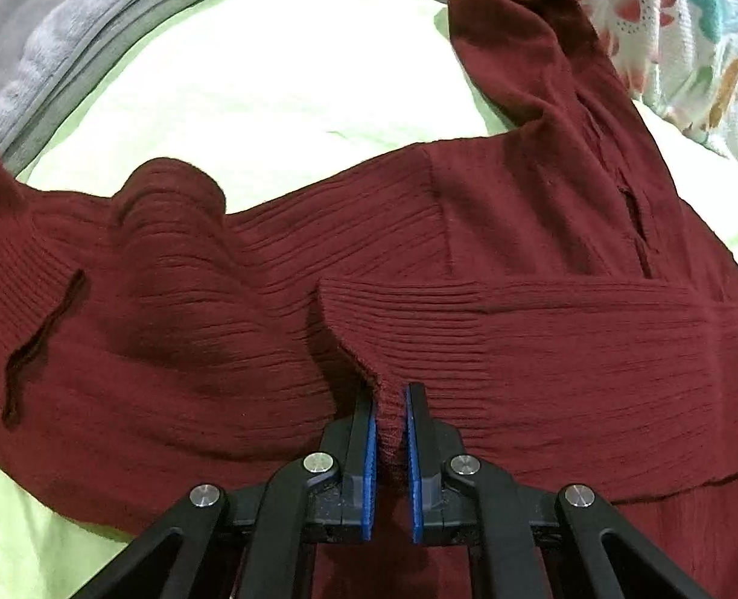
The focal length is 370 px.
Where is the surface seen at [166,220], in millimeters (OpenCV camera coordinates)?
(-66, -25, 105)

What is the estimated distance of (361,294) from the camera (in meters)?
0.148

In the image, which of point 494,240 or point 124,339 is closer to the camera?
point 124,339

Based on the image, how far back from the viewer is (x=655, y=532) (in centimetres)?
11.4

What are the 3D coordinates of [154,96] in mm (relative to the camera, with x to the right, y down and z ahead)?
(-144, -132, 186)

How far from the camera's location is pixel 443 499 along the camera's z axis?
2.70 inches

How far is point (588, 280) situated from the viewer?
164mm

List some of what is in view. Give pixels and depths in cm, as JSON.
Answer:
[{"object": "maroon knit garment", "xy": [519, 264], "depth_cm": 16.6}, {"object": "lime-green bedsheet", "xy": [277, 71], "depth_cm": 20.6}]

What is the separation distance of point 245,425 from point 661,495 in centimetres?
19.6

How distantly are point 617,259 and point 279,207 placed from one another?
185 millimetres

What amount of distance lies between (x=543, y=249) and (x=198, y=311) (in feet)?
0.521

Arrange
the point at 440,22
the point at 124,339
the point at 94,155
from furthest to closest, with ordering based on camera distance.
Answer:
the point at 440,22, the point at 94,155, the point at 124,339

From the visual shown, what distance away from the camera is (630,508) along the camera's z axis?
0.121 meters

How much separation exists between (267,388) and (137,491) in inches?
2.50

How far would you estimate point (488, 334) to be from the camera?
148mm

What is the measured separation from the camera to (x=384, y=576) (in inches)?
3.98

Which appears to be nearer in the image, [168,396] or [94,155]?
[168,396]

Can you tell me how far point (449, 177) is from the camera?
0.577 ft
